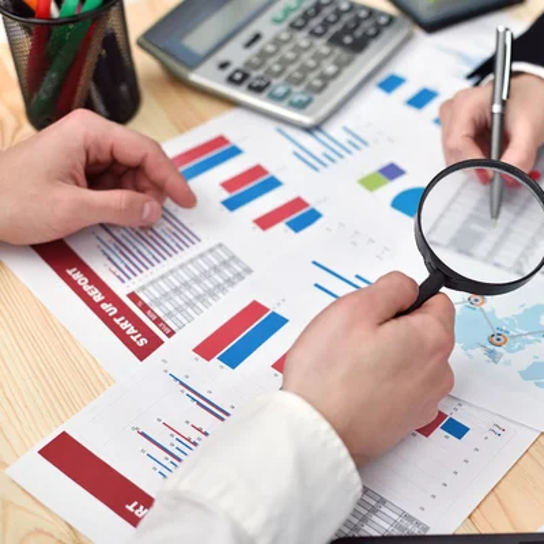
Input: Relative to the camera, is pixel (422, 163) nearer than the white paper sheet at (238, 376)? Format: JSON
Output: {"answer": false}
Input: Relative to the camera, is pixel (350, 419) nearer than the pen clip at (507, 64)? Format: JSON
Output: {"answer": true}
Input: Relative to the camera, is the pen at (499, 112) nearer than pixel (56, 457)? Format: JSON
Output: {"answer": false}
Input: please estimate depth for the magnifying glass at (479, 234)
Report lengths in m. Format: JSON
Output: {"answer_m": 0.730}
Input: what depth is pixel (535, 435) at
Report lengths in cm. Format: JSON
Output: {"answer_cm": 63.9}
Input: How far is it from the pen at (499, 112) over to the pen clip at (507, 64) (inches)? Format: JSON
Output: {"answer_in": 1.2}
